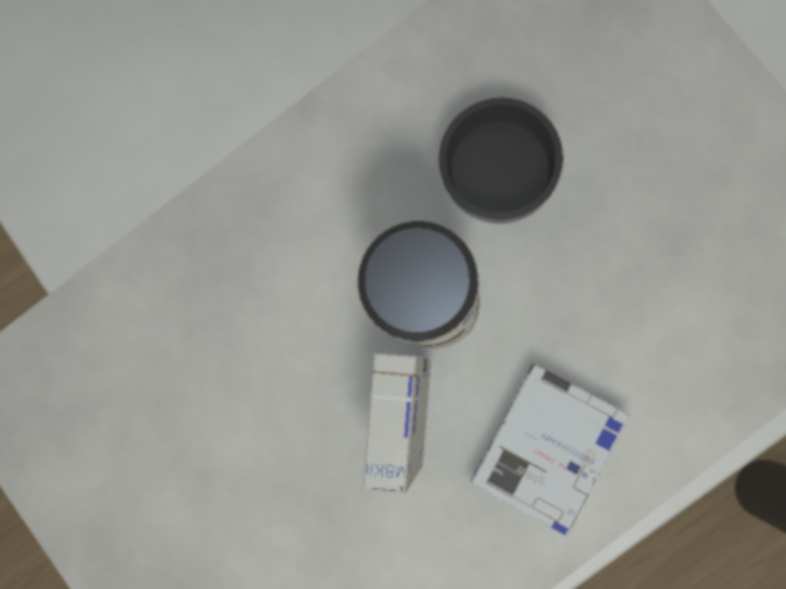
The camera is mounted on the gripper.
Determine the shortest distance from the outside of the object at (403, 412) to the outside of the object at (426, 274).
0.006 m
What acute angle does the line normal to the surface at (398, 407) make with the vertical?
0°
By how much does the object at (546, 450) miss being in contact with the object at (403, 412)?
0.029 m
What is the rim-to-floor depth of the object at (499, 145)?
0.027 m
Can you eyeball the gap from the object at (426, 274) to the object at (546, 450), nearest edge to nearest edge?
0.040 m
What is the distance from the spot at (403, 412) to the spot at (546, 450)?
0.118 m
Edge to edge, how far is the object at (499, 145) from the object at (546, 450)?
0.081 m
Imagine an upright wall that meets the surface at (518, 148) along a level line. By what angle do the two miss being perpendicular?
0°
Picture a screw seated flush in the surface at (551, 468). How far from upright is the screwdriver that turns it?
0°
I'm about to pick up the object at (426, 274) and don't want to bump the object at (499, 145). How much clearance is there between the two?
0.026 m
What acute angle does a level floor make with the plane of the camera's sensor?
8°
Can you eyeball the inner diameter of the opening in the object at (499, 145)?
0.061 m
